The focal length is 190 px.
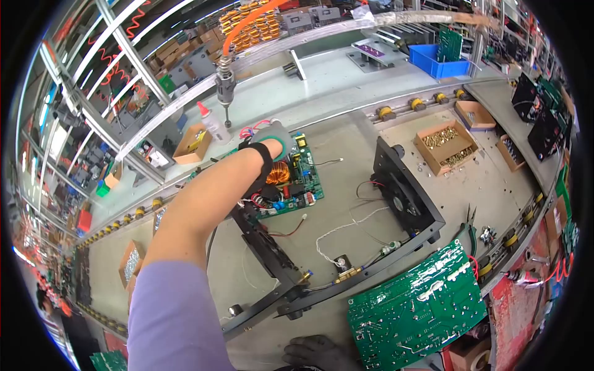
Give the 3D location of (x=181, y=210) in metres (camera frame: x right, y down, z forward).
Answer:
(-0.121, 0.032, 0.176)

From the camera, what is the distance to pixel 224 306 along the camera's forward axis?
34.7 centimetres

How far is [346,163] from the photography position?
450 mm

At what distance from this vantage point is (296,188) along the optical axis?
433 mm

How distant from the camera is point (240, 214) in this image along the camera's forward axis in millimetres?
317

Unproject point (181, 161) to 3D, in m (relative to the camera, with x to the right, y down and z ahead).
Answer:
(-0.423, -0.071, 0.617)

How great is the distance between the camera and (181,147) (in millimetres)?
640

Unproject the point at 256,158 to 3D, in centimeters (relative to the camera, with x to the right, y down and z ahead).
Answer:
(-5.7, -3.4, 28.1)

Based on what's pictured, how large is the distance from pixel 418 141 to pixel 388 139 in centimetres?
10.6

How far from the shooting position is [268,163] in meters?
0.314

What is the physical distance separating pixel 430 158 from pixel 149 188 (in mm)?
1026

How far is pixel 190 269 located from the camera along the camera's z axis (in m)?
0.143

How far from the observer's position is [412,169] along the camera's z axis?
0.481m

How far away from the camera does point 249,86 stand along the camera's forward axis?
2.611ft

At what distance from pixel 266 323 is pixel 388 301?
238mm

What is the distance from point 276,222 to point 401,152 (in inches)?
11.76
